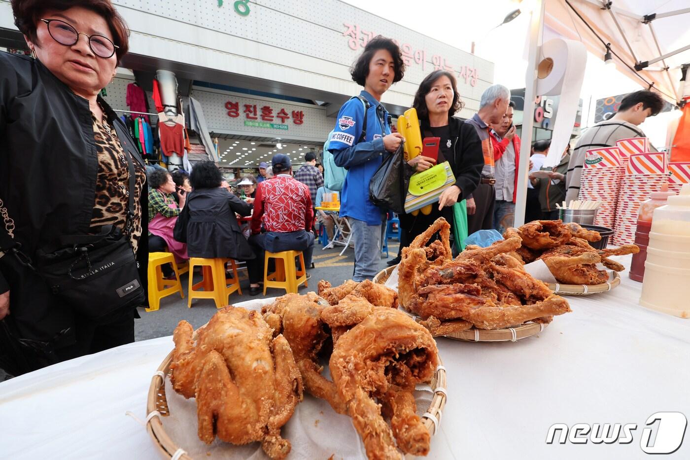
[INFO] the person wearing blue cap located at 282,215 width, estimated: 0.50 m
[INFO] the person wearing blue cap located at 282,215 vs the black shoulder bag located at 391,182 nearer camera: the black shoulder bag
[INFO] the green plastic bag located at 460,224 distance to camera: 1.95 m
